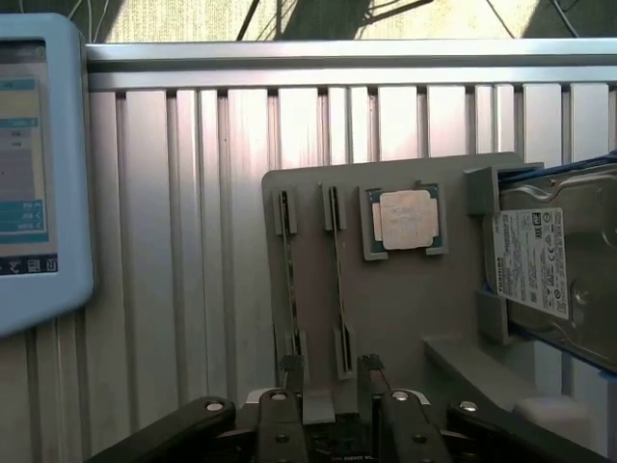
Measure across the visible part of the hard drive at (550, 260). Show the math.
Real size: about 10.3 cm
Opposite edges: (550, 169), (550, 342)
Size in the image = 342 - 169 = 173 px
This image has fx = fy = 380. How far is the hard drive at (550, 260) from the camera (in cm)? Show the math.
Distance = focal length * real size / size in the image = 380 * 10.3 / 173 = 22.6 cm
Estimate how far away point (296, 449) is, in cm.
7.9
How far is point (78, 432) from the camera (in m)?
0.30
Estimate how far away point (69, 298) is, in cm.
26.3
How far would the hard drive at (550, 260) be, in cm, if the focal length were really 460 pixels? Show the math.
Distance = focal length * real size / size in the image = 460 * 10.3 / 173 = 27.4 cm
